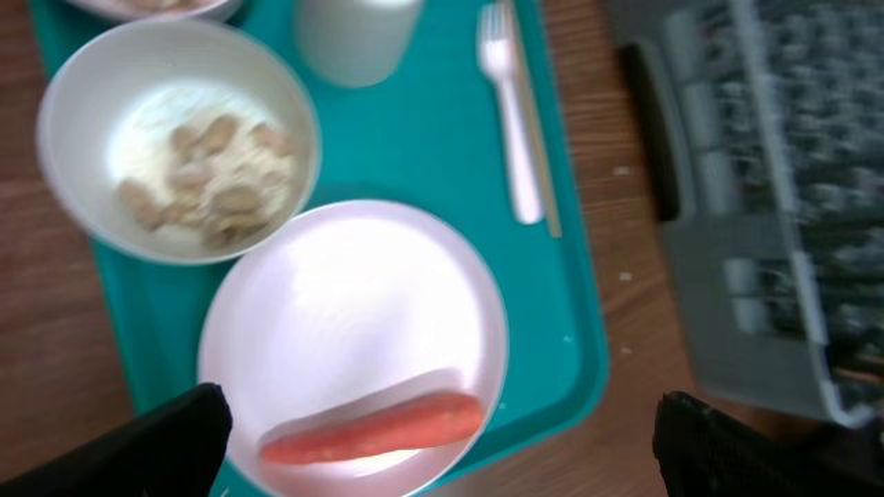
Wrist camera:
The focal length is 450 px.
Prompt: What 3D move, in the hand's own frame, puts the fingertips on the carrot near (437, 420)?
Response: left 0.4 centimeters, down 14.6 centimeters and forward 13.3 centimeters

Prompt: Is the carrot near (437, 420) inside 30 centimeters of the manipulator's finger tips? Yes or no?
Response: yes

